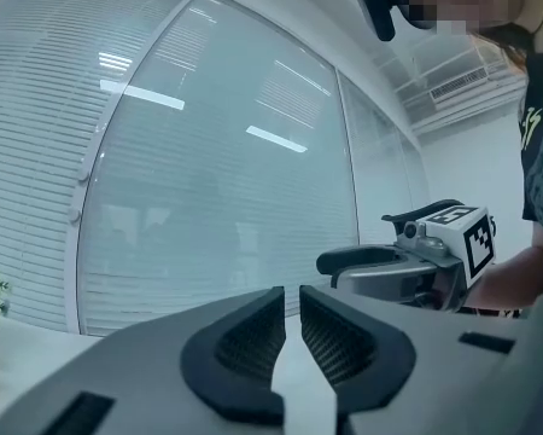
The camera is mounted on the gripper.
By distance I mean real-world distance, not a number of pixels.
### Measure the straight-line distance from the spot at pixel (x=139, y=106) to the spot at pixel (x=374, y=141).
Looks like 146.9 cm.

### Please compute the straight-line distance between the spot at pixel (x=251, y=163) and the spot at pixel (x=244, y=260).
Just about 32.6 cm.

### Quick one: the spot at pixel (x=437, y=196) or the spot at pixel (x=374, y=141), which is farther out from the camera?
The spot at pixel (x=437, y=196), I'd say.

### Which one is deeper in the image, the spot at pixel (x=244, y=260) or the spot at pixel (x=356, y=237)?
It's the spot at pixel (x=356, y=237).

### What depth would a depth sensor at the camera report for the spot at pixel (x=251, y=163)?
That's 62.0 cm.

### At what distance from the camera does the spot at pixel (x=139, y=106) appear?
The spot at pixel (x=139, y=106) sits about 42.8 cm away.

